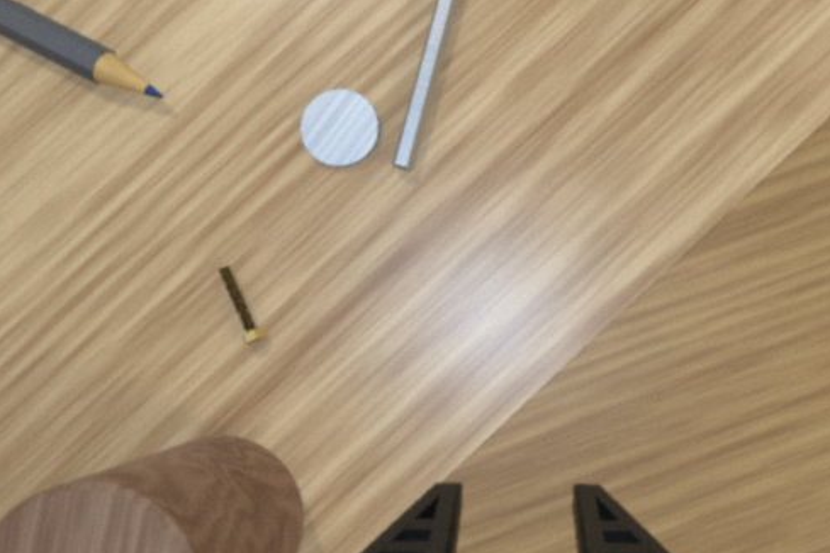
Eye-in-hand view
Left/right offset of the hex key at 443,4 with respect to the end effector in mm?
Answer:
Left by 19 millimeters.
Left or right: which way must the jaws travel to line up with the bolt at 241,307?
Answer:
Left.
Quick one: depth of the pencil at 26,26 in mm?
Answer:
188 millimeters.
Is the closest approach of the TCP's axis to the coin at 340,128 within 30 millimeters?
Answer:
No.
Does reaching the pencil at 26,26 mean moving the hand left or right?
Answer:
Left.
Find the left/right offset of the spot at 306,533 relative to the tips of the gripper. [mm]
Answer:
Left by 52 millimeters.
